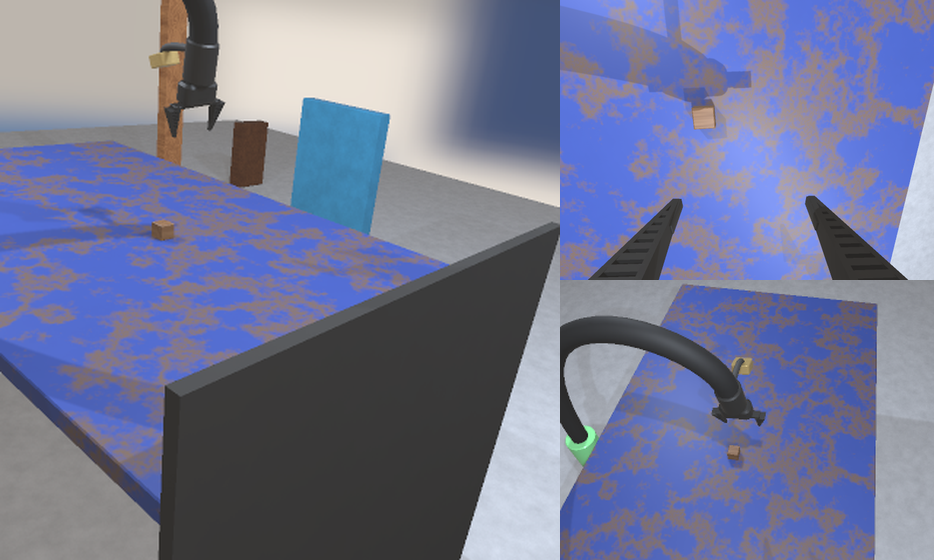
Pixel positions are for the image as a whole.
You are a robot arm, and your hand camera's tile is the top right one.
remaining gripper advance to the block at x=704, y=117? 0.172 metres.
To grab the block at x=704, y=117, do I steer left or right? Left.
